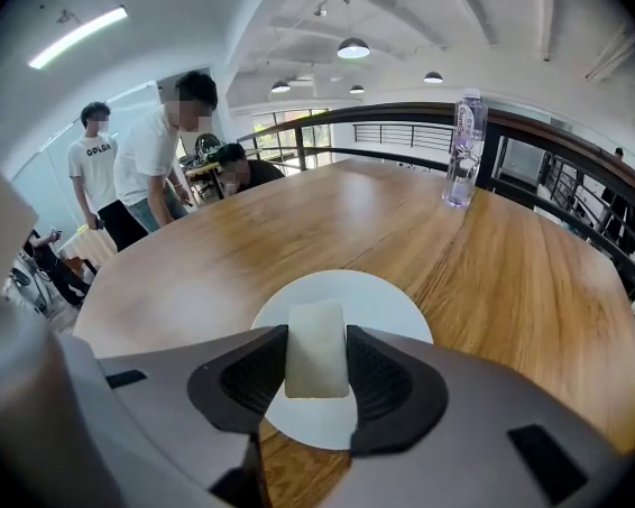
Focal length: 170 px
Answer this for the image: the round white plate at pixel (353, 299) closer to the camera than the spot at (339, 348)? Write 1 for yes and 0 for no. 0
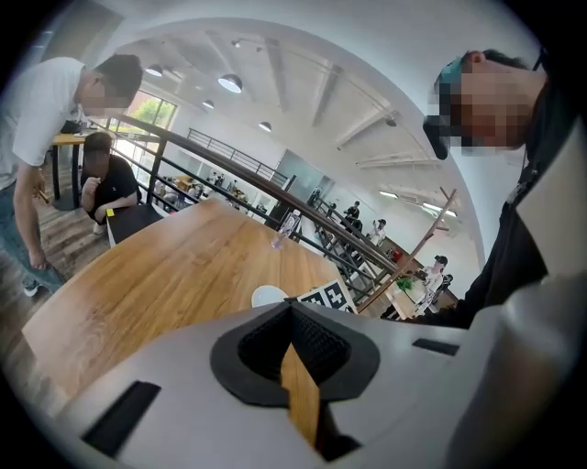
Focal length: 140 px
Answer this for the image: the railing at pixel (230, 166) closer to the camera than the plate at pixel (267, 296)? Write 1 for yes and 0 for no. 0
